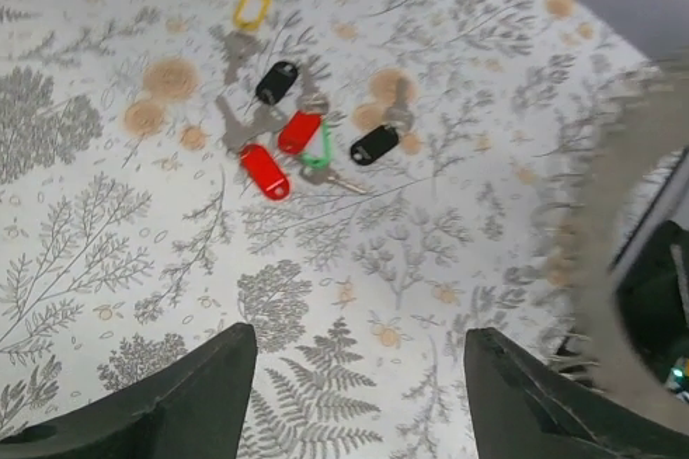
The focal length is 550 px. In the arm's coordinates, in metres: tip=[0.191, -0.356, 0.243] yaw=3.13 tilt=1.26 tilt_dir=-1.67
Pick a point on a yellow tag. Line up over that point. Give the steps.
Yellow tag: at (253, 4)
Spot straight below the gripper: (268, 423)
Offset right in the image ≈ -0.040 m
Offset up in the image ≈ 0.346 m
Image right, in the arm's axes = (cos(yaw), sin(yaw)) = (cos(3.13), sin(3.13)) = (-1.000, 0.012)
Image up, in the arm's axes = (-sin(yaw), cos(yaw)) = (-0.012, -1.000)
Move = offset right × image right + offset up × image up = -0.040 × (-1.000, 0.012) + 0.346 × (-0.012, -1.000) = (0.036, -0.346) m
Target = tip + move = (0.191, -0.356) + (0.036, -0.346) = (0.227, -0.702) m
Distance to move = √(0.036² + (-0.346)²) = 0.348 m
Lined up to begin with (within 0.02 m)? 0.348 ≥ 0.02, so no
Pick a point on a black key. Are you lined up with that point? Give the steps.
Black key: at (281, 75)
Spot straight below the gripper: (268, 423)
Offset right in the image ≈ -0.011 m (as if seen from straight overhead; perspective puts the point's pixel right of the landing spot)
Offset up in the image ≈ 0.276 m
Image right, in the arm's axes = (cos(yaw), sin(yaw)) = (cos(3.13), sin(3.13)) = (-1.000, 0.012)
Image up, in the arm's axes = (-sin(yaw), cos(yaw)) = (-0.012, -1.000)
Move = offset right × image right + offset up × image up = -0.011 × (-1.000, 0.012) + 0.276 × (-0.012, -1.000) = (0.008, -0.276) m
Target = tip + move = (0.191, -0.356) + (0.008, -0.276) = (0.199, -0.632) m
Distance to move = √(0.008² + (-0.276)²) = 0.276 m
Lined up (within 0.02 m)? 0.276 ≥ 0.02, so no
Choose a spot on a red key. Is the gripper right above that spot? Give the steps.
Red key: at (263, 169)
Spot straight below the gripper: (268, 423)
Offset right in the image ≈ -0.019 m
Offset up in the image ≈ 0.185 m
Image right, in the arm's axes = (cos(yaw), sin(yaw)) = (cos(3.13), sin(3.13)) = (-1.000, 0.012)
Image up, in the arm's axes = (-sin(yaw), cos(yaw)) = (-0.012, -1.000)
Move = offset right × image right + offset up × image up = -0.019 × (-1.000, 0.012) + 0.185 × (-0.012, -1.000) = (0.017, -0.185) m
Target = tip + move = (0.191, -0.356) + (0.017, -0.185) = (0.208, -0.541) m
Distance to move = √(0.017² + (-0.185)²) = 0.186 m
Lined up (within 0.02 m)? 0.186 ≥ 0.02, so no
